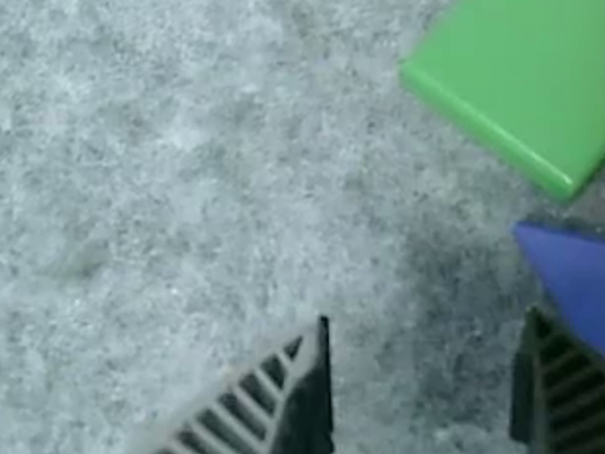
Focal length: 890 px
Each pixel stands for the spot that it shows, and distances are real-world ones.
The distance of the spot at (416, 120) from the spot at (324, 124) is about 16 millimeters.
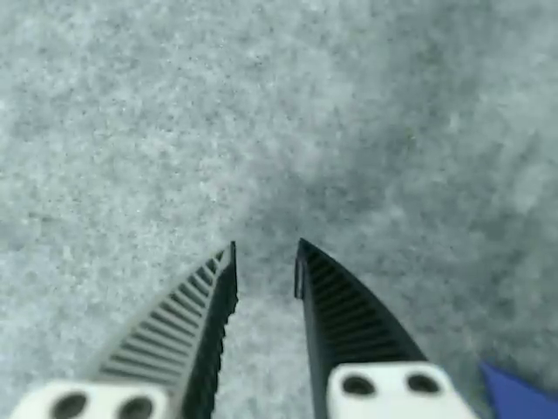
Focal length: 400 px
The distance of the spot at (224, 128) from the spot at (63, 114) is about 55 millimeters.
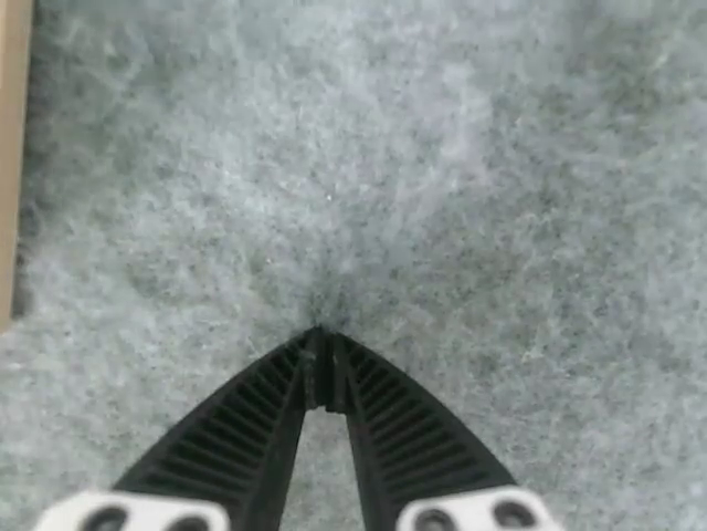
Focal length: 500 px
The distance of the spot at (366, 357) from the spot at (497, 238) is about 40 millimeters.
